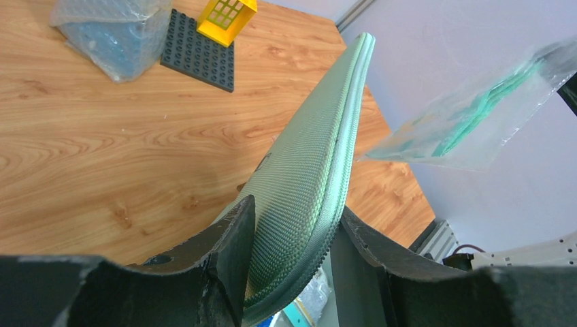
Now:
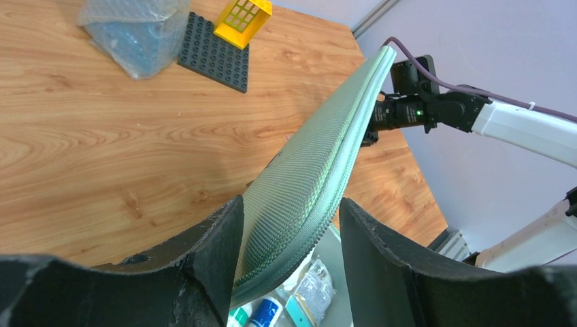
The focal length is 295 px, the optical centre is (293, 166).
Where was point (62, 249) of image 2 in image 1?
hidden
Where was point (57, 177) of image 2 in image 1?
[38, 190]
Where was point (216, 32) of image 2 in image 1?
[199, 29]
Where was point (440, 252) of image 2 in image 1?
[427, 245]
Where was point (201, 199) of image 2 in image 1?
[192, 204]
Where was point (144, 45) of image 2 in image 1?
[125, 46]
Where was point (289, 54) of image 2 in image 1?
[275, 50]
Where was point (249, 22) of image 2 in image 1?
[233, 19]
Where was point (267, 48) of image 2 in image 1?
[252, 45]
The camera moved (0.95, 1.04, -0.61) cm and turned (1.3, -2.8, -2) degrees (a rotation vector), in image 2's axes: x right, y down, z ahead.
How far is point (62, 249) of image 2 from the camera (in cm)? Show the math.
In image 1: hidden, so can't triangulate
Depth ~ 30.1 cm
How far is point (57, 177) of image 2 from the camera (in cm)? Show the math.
In image 1: (38, 190)
Lens distortion: small
With the camera's turn undone = (38, 190) rotated by (-1.3, 2.8, 2) degrees = (61, 187)
Parallax in y = 187 - 177 = 10 px
Pixels from centre = 187 - 166 = 21 px
Depth = (focal length * move down - pixels from centre * move ahead) / parallax = (295 * 1.04 - 21 * (-0.61)) / 10 = (306.8 - (-12.81)) / 10 = 319.61 / 10 = 32.0 cm
